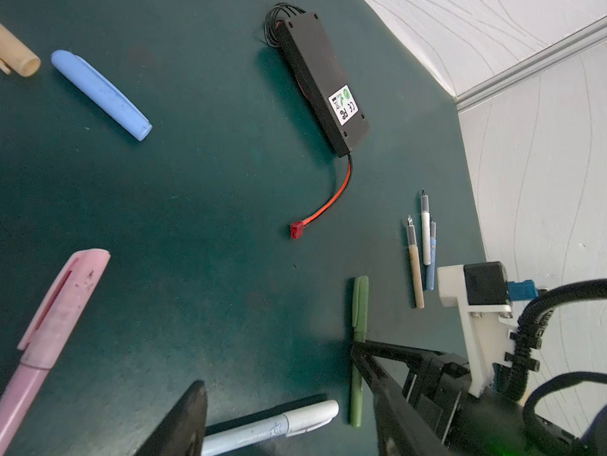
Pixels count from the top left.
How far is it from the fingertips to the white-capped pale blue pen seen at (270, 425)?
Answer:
Measured at the fingertips, my distance to the white-capped pale blue pen seen at (270, 425) is 0.132 m.
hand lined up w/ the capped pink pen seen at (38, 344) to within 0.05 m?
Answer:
No
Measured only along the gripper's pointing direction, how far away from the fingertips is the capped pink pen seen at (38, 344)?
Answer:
Depth-wise, along the approach, the capped pink pen seen at (38, 344) lies in front of the fingers by 0.037 m.
